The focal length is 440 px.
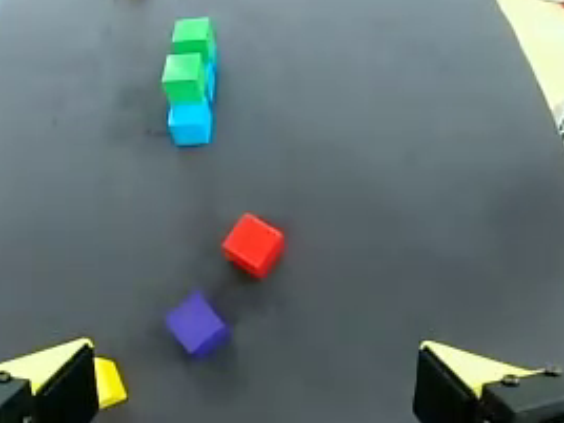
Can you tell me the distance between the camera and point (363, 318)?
1.005ft

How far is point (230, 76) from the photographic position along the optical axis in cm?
40.9

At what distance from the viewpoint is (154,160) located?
0.370 meters

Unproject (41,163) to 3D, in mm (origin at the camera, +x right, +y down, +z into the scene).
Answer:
(-227, -44, 374)

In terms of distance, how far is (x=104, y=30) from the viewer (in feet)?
1.484

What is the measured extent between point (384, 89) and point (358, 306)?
20.4 centimetres

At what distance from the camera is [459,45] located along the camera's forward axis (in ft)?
1.379

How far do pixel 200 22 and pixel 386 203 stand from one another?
0.734ft

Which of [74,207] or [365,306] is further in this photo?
[74,207]

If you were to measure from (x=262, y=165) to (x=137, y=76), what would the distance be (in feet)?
0.554

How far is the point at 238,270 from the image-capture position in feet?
1.069

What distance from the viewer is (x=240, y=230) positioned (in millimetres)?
309

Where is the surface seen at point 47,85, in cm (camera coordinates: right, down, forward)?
(-25.4, -13.5, 41.9)

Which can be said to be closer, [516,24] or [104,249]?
[104,249]

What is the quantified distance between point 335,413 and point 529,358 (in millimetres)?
151

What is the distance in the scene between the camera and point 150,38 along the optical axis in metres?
0.440

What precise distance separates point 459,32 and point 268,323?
36.1cm

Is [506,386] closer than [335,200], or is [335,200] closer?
[506,386]

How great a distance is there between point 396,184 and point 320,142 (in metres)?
0.073

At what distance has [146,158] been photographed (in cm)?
37.2

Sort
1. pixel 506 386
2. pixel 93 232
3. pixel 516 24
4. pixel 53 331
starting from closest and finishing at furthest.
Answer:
pixel 506 386
pixel 53 331
pixel 93 232
pixel 516 24

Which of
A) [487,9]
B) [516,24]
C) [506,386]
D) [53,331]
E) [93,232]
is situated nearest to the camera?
[506,386]

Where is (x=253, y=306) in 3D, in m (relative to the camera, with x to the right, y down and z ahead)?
(-0.020, 0.068, 0.314)
